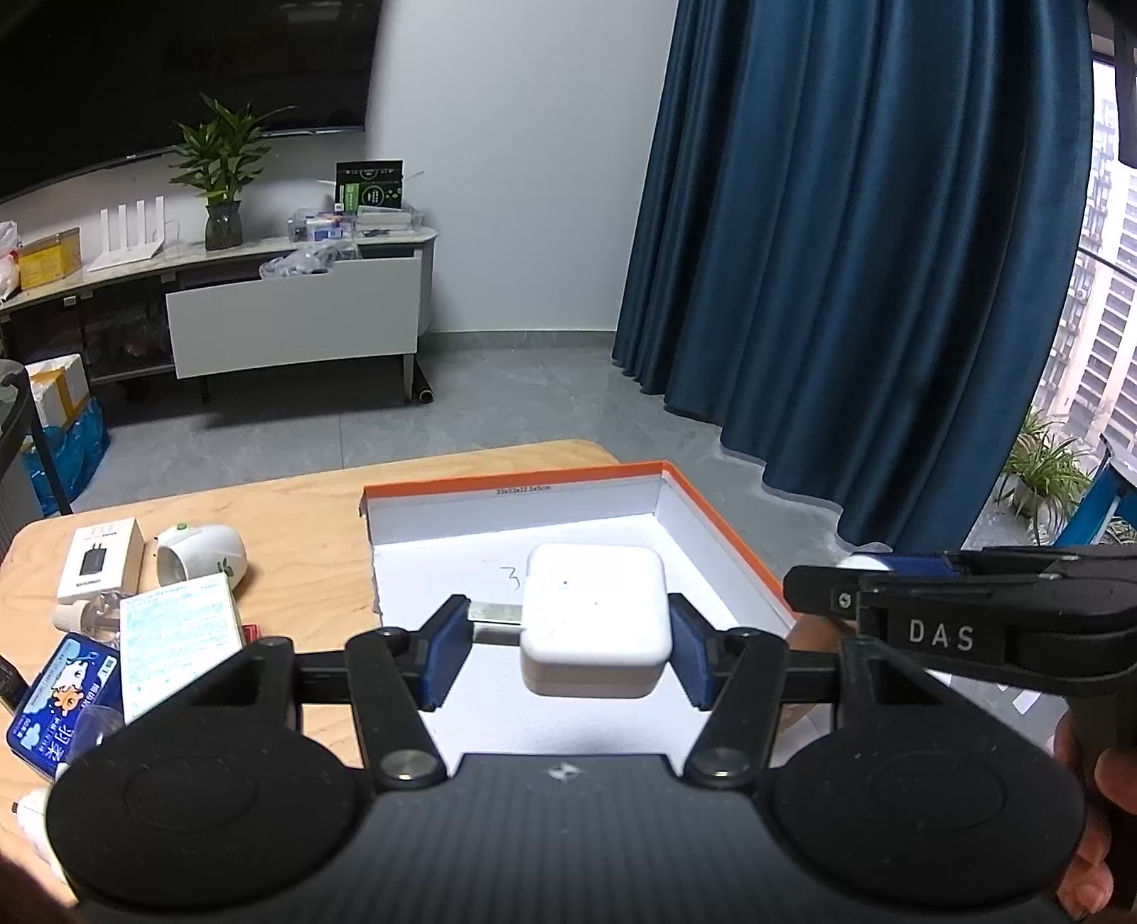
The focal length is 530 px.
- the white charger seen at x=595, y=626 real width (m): 0.036
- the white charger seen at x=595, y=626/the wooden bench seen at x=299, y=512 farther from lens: wooden bench
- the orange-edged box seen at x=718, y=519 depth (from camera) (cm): 34.4
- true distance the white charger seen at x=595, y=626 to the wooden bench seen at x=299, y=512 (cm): 32.5
